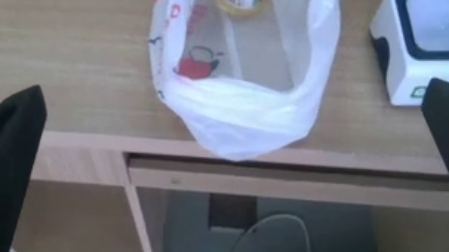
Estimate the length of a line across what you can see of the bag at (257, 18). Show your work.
True span ≈ 19.2 cm
Endpoints: (153, 16), (340, 21)
Span in the image = sqrt((340 - 153)^2 + (21 - 16)^2) = 187 px
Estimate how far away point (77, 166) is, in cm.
58.0
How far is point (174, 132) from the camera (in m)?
0.48
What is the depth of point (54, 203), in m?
1.08
